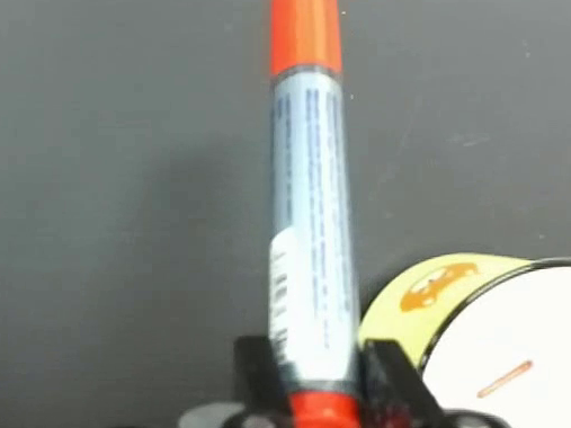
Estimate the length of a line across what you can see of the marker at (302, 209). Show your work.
Physical size ≈ 1.6 cm
Edge pixels: (274, 210), (348, 208)
Apparent size = sqrt((348 - 274)^2 + (210 - 208)^2) = 74 px
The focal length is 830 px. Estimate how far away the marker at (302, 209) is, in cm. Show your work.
Depth = focal length * physical size / apparent size = 830 * 1.6 / 74 = 17.9 cm
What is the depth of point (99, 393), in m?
0.34
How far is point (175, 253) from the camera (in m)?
0.33
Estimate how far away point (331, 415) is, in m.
0.16
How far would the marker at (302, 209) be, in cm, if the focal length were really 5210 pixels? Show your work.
Depth = focal length * physical size / apparent size = 5210 * 1.6 / 74 = 112.6 cm
